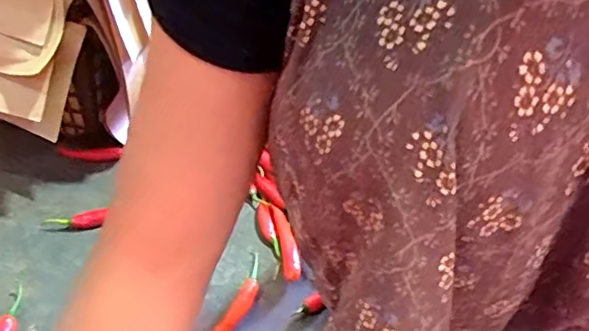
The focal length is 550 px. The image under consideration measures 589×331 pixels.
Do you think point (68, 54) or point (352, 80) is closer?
point (352, 80)

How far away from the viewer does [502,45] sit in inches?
6.81

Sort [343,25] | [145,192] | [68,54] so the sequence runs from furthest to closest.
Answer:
[68,54], [145,192], [343,25]

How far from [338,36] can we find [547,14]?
6.2 centimetres

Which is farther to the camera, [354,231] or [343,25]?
[354,231]

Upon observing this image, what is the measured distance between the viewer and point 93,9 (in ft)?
2.207

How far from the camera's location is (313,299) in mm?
627

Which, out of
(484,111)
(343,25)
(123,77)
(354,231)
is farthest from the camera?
(123,77)

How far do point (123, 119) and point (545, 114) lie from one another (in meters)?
0.688

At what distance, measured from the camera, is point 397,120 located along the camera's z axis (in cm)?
18.4

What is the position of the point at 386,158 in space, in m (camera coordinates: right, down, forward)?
(0.030, -0.002, 0.189)

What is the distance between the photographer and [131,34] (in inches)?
27.59

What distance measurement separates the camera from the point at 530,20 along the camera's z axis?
172mm

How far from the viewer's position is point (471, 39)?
6.86 inches

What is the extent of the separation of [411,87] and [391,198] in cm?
3.7

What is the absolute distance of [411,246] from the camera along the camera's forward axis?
19.4cm

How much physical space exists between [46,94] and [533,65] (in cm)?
58.6

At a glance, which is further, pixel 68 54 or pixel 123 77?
pixel 123 77

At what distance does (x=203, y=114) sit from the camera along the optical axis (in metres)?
0.248

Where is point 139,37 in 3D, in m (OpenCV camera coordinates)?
(-0.204, -0.165, 0.716)

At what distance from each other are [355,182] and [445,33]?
0.057 m

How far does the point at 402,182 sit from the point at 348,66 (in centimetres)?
4.3

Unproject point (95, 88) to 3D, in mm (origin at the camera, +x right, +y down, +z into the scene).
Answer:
(-288, -111, 778)
